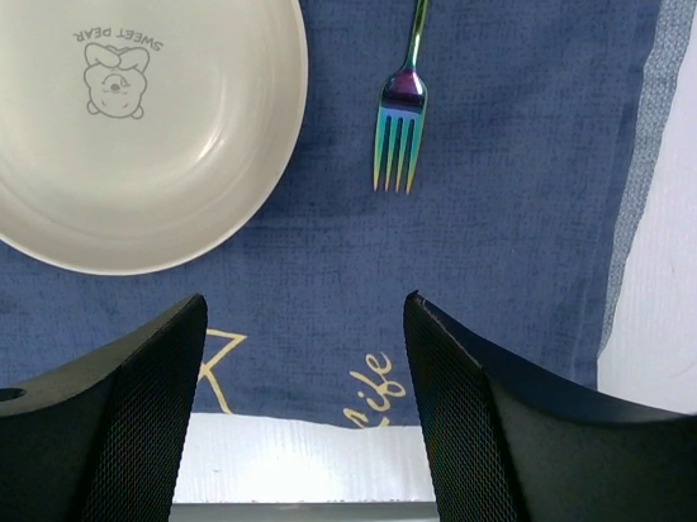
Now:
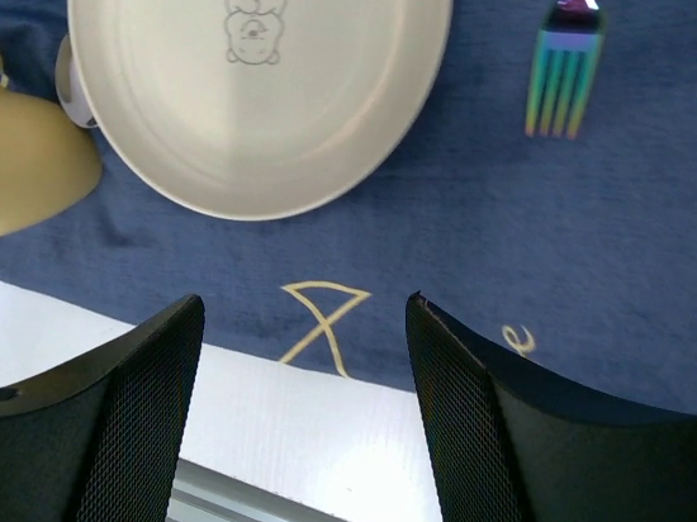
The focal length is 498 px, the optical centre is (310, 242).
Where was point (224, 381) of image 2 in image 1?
hidden
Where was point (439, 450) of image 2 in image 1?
on the gripper
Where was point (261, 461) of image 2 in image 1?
hidden
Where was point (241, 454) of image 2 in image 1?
hidden
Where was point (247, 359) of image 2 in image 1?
hidden
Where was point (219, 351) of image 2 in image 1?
hidden
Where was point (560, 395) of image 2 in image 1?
on the gripper
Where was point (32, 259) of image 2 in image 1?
out of view
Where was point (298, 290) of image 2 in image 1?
hidden
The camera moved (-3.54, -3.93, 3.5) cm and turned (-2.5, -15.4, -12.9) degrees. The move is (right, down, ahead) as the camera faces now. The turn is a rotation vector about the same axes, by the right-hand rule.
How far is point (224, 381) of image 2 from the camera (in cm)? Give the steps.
Same point in image 1: hidden, so can't triangulate
Depth by eye ≈ 32.1 cm
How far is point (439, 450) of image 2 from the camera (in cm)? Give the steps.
Same point in image 1: it moves with the camera, so can't triangulate
Depth by eye ≈ 11.3 cm
